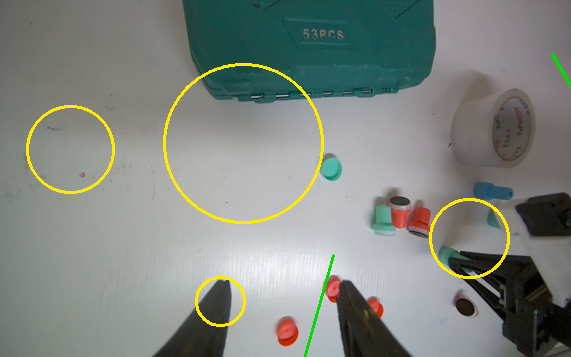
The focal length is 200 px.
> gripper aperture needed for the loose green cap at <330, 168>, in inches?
1.1
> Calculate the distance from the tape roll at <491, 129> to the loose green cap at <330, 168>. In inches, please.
8.5
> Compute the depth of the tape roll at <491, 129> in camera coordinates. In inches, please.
10.0
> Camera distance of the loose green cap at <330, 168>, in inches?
9.6
